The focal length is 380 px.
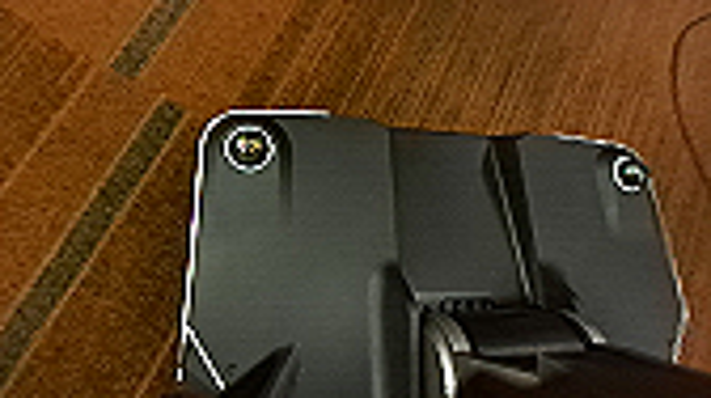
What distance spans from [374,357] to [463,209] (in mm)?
227

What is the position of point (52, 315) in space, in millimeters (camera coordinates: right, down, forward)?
(-481, 186, 611)

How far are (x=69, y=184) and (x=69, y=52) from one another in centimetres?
24.0

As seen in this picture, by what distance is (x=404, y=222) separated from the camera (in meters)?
0.50

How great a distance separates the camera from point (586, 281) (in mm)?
517

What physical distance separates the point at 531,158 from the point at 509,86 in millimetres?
419

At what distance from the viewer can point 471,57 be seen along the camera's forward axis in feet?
2.76

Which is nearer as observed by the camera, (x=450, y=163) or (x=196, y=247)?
(x=196, y=247)

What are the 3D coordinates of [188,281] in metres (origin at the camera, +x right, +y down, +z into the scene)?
(-0.172, 0.085, 0.397)

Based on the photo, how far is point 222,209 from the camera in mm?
422

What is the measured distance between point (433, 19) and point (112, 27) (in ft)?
2.08

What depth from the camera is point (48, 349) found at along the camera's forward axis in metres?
0.60

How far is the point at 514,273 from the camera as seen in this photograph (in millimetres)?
503

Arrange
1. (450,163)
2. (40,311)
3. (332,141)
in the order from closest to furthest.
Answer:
(332,141)
(450,163)
(40,311)

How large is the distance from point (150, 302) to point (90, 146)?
28.8cm

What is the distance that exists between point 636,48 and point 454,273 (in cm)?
84.1

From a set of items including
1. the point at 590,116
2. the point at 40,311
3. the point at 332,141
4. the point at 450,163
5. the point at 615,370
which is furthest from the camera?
the point at 590,116

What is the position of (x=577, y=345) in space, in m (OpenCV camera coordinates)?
(0.210, 0.138, 0.362)

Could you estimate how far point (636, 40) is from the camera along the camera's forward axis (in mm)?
934

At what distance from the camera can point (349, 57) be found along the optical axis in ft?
2.61

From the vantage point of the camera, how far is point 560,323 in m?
0.38

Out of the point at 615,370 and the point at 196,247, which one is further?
the point at 196,247

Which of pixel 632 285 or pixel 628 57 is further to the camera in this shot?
pixel 628 57
